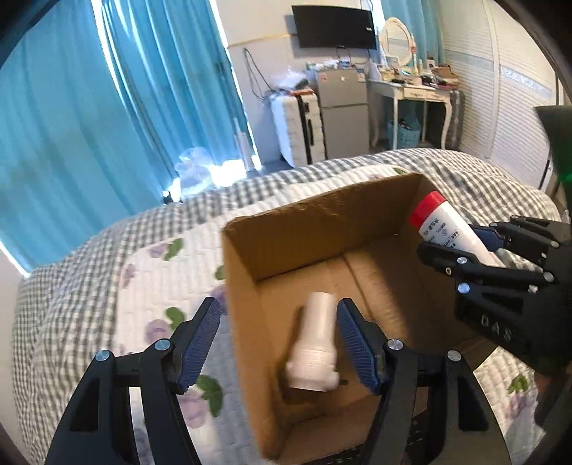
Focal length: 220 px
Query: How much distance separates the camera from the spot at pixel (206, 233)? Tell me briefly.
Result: Estimated at 32.9 cm.
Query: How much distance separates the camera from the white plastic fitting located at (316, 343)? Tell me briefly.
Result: Estimated at 18.6 cm.
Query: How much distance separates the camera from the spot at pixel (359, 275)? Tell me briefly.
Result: Estimated at 25.4 cm.
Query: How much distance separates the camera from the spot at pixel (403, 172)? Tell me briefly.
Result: Estimated at 34.9 cm.
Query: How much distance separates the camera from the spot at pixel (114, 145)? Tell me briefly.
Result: Estimated at 110.5 cm.
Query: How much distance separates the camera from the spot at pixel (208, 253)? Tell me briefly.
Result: Estimated at 30.4 cm.
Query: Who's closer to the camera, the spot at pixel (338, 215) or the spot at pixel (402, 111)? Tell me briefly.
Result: Should be the spot at pixel (338, 215).
